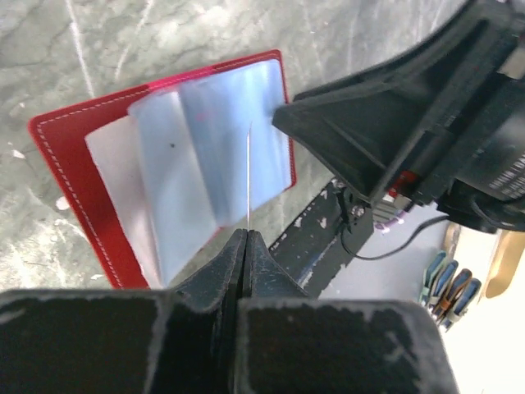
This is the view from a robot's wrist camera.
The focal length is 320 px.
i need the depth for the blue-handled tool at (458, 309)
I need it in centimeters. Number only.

60.7

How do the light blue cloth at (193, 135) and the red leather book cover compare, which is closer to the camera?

red leather book cover

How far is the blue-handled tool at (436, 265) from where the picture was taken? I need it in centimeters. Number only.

64.7

